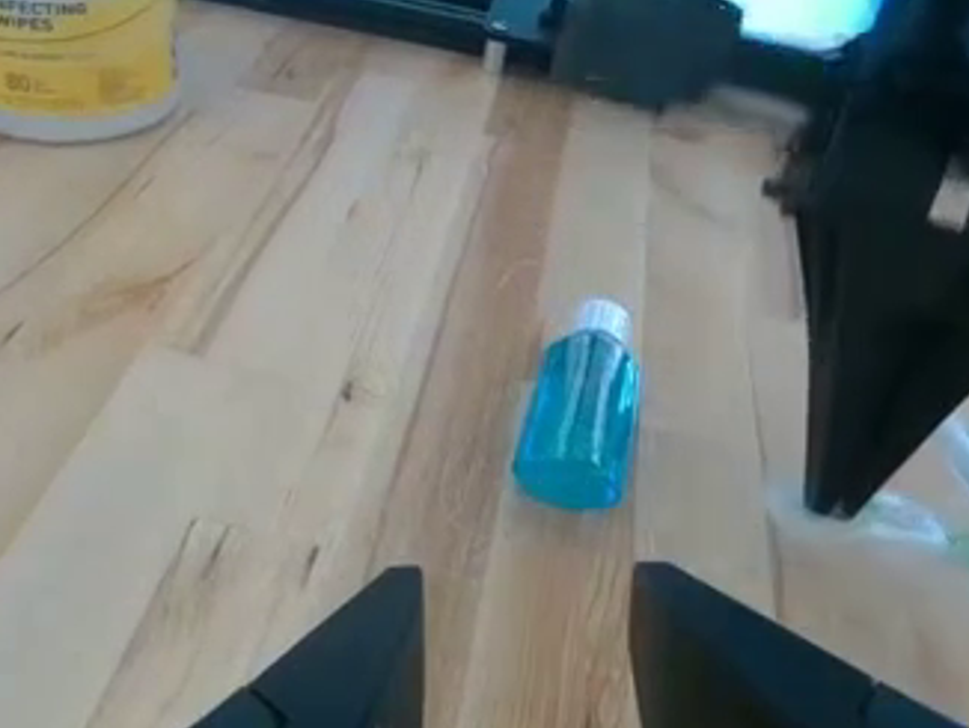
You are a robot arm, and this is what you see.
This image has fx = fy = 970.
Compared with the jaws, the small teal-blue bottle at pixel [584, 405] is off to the right.
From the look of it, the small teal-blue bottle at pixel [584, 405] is 31.7 centimeters from the camera.
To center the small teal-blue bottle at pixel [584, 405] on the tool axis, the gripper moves 3.3 centimeters to the right and 4.4 centimeters down.
